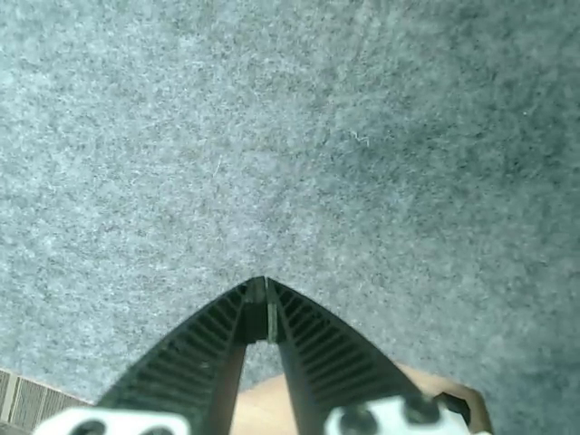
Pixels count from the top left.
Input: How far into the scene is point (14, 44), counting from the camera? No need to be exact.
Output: 17cm
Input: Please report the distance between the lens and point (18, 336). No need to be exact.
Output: 21cm
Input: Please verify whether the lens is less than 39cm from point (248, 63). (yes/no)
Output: yes
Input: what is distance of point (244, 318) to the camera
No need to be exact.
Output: 12cm
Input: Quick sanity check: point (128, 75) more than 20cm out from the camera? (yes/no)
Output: no
